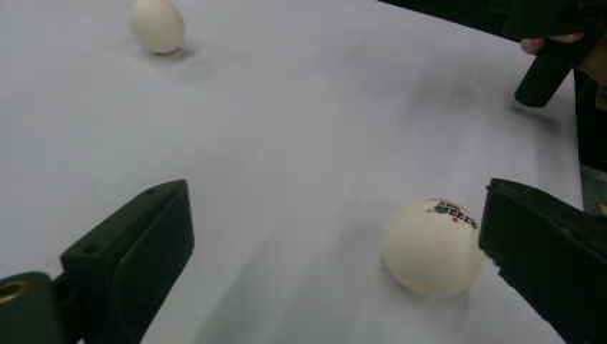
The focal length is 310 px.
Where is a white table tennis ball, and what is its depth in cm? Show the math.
Position in the image: (433, 254)
Edge pixels: (433, 199), (433, 294)
Apparent size = 294 - 199 = 95 px
Real size ~ 3.7 cm
Depth = focal length * real size / apparent size = 310 * 3.7 / 95 = 12.1 cm
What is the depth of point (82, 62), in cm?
22.9
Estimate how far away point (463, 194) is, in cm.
18.6
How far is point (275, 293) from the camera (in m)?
0.13
